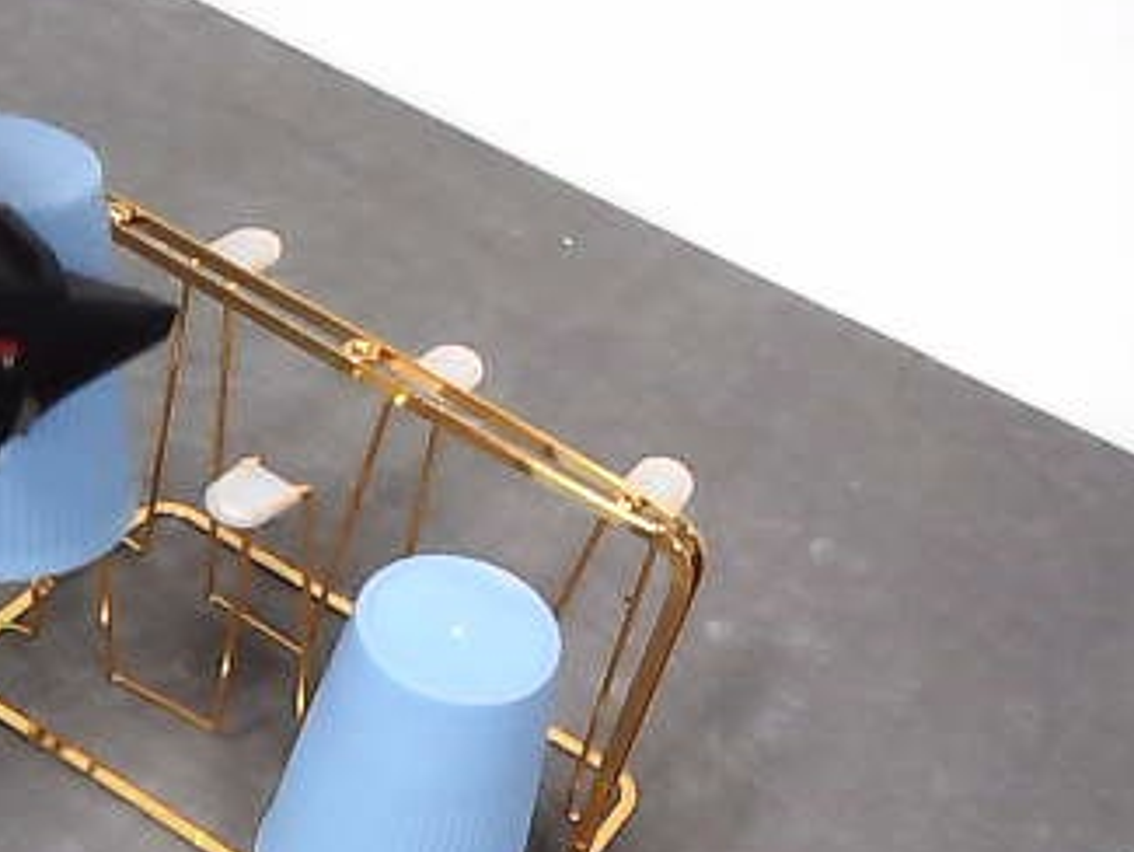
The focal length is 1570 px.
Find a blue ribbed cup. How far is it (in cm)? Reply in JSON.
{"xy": [392, 839], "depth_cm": 42.3}
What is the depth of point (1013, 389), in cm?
82.2
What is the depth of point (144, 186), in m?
0.770
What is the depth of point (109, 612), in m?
0.556
